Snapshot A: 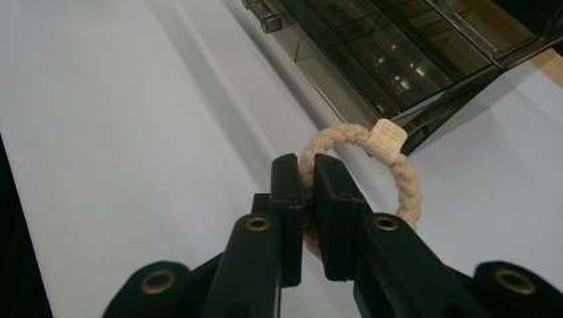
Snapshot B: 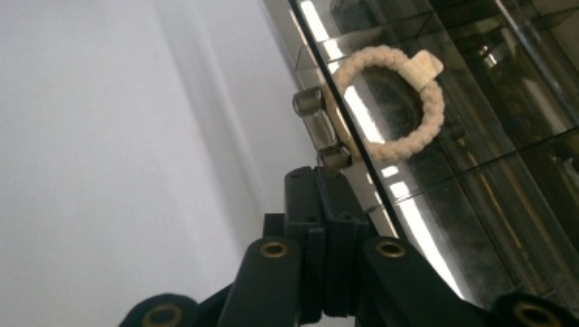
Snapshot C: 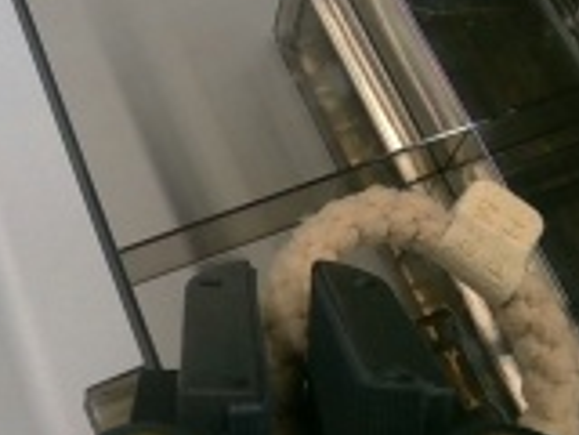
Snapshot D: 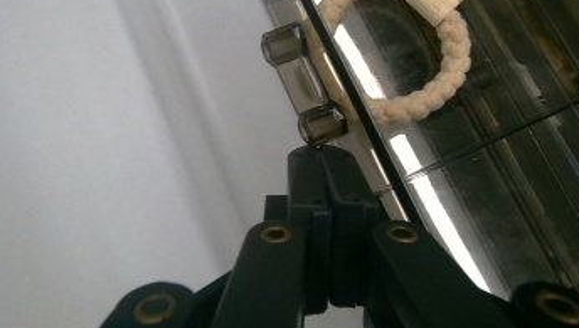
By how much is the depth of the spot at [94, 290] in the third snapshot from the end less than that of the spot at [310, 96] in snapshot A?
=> 9.5cm
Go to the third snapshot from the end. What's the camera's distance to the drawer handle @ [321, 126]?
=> ~11.1cm
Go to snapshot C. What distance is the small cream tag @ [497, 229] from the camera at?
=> ~9.5cm
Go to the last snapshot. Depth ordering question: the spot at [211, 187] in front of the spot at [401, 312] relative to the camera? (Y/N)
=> N
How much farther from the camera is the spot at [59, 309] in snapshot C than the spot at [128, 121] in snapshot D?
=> 3.5cm
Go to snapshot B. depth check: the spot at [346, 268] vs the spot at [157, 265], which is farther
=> the spot at [157, 265]
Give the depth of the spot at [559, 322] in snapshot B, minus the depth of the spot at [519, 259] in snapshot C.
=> -4.0cm
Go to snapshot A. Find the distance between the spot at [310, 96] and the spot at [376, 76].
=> ~5.9cm
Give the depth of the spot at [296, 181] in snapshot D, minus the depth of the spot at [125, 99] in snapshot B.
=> -12.2cm
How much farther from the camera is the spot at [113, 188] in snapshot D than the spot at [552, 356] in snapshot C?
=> 6.8cm
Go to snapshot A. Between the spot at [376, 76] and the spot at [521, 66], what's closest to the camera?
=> the spot at [521, 66]
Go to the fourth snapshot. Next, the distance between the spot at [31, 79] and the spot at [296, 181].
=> ~15.0cm
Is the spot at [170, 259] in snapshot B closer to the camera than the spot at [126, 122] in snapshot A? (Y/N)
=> Y
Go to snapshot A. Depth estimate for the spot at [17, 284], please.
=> ~16.5cm
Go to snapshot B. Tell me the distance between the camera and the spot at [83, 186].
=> ~18.5cm
